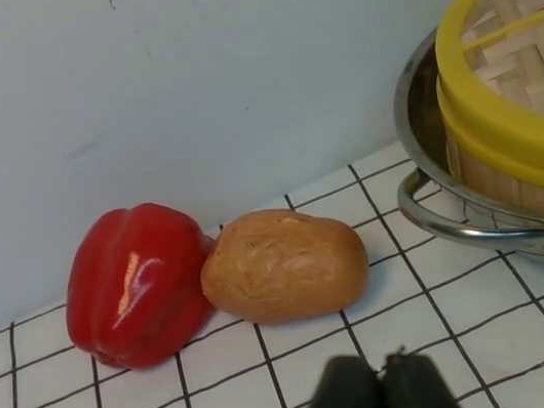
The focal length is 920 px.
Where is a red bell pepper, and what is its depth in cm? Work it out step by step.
Location: (138, 304)
Edge pixels: (140, 205), (140, 368)
Size in the image = 368 - 205 = 163 px
Actual size ~ 9.1 cm
Depth = focal length * actual size / size in the image = 920 * 9.1 / 163 = 51.4 cm
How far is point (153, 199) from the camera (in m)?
0.595
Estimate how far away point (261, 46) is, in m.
0.569
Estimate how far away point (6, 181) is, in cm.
55.1
